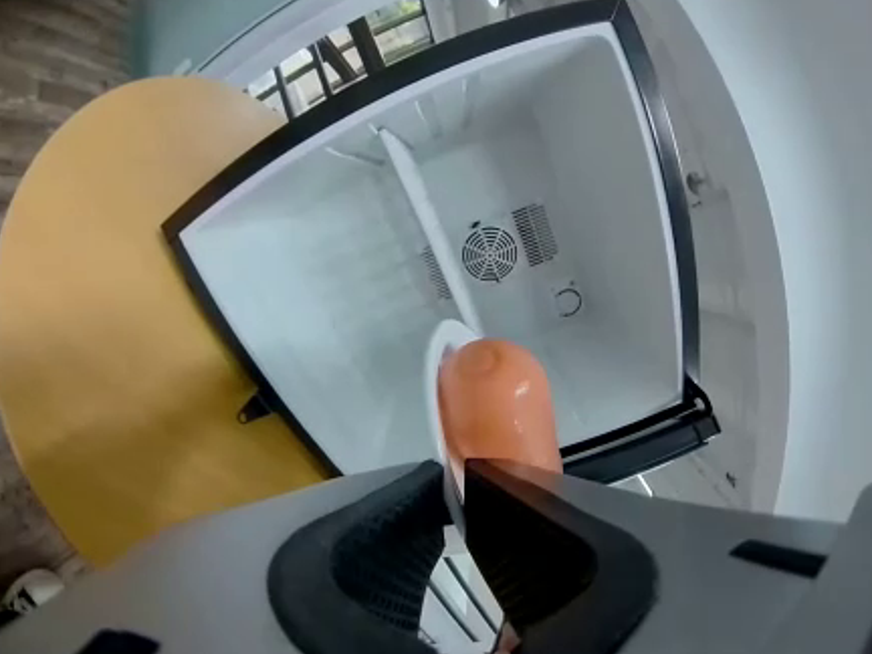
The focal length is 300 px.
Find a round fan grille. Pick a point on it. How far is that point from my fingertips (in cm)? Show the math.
Where the fingertips would meet: at (472, 449), depth ≈ 11.0 cm
Round fan grille: at (487, 249), depth ≈ 43.2 cm
Ahead = object depth − fingertip depth = 43.2 − 11.0 = 32.2 cm
Right of the fingertips ≈ 4.4 cm
Down from the fingertips ≈ -14.1 cm
Straight-line distance = √(ahead² + right² + down²) = √(32.2² + 4.4² + (-14.1)²) = 35.4 cm
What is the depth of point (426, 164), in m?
0.401
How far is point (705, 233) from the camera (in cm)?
238.8
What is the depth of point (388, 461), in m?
0.394
